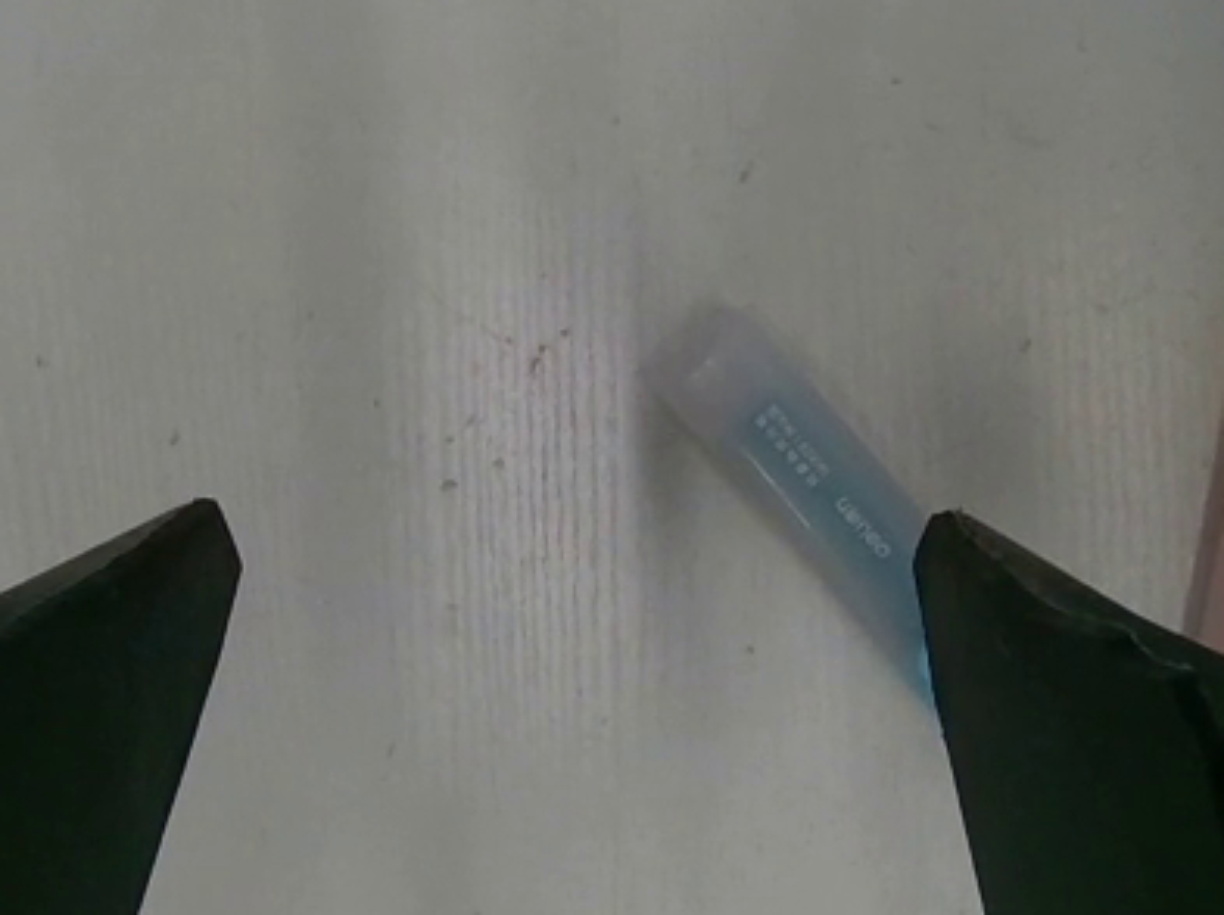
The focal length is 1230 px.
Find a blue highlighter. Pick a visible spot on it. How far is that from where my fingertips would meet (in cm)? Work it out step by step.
Where the fingertips would meet: pixel (572, 540), depth ≈ 14.9 cm
Blue highlighter: pixel (730, 384), depth ≈ 23.9 cm
Ahead = object depth - fingertip depth = 23.9 - 14.9 = 9.0 cm
Right of the fingertips ≈ 2.7 cm
Down from the fingertips ≈ -2.1 cm
Distance = √(ahead² + right² + down²) = √(9.0² + 2.7² + (-2.1)²) = 9.6 cm
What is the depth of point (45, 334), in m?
0.279
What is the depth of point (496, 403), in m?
0.258
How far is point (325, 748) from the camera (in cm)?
27.2
